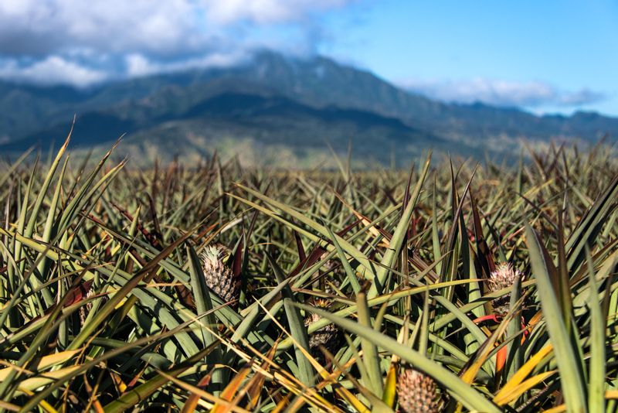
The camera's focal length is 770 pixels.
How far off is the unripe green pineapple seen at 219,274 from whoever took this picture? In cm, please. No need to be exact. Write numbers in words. one hundred eighty-six centimetres
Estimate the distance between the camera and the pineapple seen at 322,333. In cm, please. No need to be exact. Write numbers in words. one hundred seventy-seven centimetres
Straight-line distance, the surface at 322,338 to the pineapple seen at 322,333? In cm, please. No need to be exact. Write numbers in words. one centimetre
